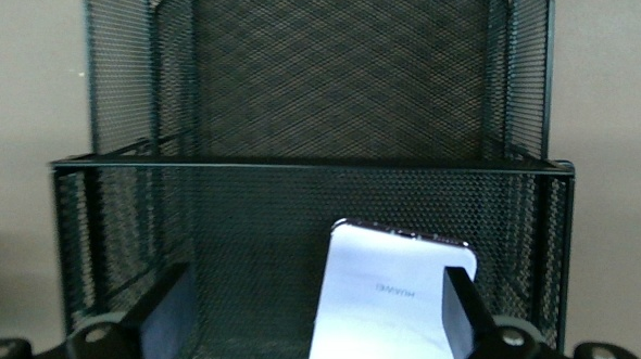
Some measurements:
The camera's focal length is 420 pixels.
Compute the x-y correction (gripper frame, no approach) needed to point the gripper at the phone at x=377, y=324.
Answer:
Go 2.5 cm right and 4.9 cm down.
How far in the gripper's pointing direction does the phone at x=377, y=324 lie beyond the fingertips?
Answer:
About 4.4 cm.
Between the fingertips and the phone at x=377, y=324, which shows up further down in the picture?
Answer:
The phone at x=377, y=324 is further down in the picture.
